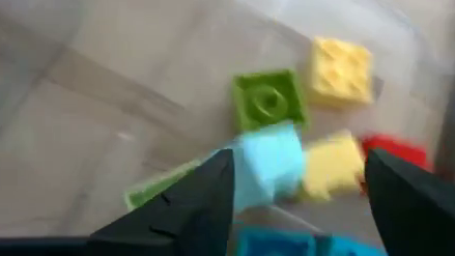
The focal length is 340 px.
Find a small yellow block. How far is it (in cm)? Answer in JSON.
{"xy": [335, 159], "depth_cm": 16.3}
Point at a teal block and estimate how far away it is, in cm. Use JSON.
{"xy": [268, 154], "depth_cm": 14.6}
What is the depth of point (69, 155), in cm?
15.9
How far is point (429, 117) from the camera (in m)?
0.219
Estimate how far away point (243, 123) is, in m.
0.164
